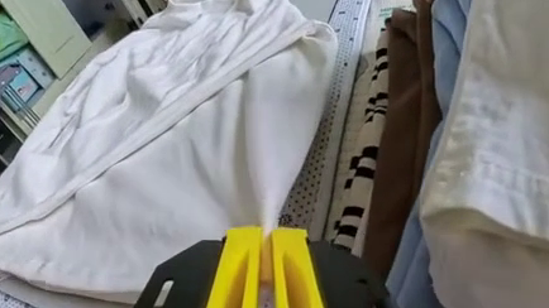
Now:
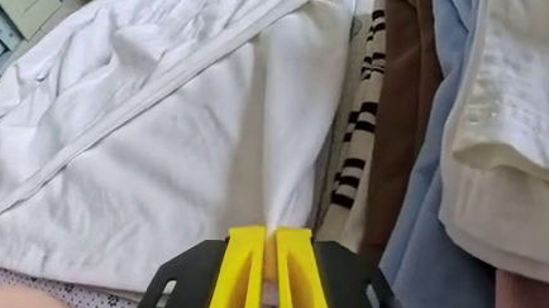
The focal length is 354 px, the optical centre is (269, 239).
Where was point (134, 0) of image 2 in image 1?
[151, 41]
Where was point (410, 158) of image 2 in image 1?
[406, 205]
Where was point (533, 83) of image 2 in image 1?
[510, 134]
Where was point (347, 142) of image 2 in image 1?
[347, 188]
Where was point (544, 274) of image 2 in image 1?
out of view
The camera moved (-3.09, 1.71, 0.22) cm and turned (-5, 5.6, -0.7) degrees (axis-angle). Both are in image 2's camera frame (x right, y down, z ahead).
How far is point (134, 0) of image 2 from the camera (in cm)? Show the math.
Same point in image 1: (151, 41)
Lens distortion: too large to triangulate
Depth ~ 58.3 cm
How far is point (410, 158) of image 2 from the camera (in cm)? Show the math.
Same point in image 1: (406, 205)
Lens distortion: too large to triangulate
Depth ~ 27.0 cm
